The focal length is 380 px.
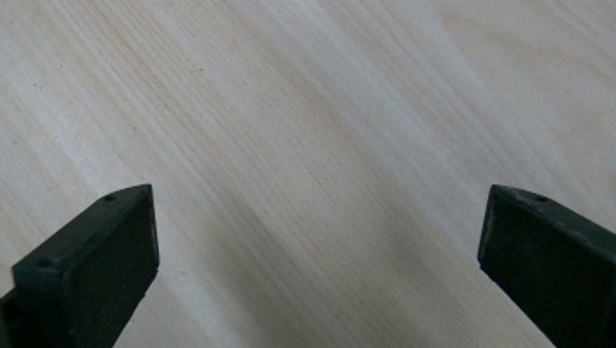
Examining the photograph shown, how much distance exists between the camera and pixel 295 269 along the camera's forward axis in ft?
0.404

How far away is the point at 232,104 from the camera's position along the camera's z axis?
12.9cm

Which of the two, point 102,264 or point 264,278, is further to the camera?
point 264,278

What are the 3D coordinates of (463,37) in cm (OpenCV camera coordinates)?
(5.4, -4.8, 13.5)

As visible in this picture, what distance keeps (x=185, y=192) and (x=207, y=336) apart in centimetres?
4.8

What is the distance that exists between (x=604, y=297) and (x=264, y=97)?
0.103 m

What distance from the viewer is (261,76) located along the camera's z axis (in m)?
0.130

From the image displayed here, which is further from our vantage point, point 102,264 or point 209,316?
point 209,316

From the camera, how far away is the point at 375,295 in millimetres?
123

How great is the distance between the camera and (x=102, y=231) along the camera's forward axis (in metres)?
0.067

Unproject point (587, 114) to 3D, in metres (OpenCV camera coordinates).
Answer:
(0.095, -0.020, 0.133)

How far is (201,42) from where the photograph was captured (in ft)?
0.430

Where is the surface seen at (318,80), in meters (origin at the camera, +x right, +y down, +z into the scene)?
(0.003, -0.033, 0.131)

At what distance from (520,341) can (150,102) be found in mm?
146

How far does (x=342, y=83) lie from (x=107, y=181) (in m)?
0.087

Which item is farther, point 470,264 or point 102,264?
point 470,264

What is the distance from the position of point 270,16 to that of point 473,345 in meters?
0.130

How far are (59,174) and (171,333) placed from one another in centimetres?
6.6

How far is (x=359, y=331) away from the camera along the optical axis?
0.399ft

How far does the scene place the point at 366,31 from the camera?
13.4 cm

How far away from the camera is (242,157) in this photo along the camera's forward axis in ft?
0.416
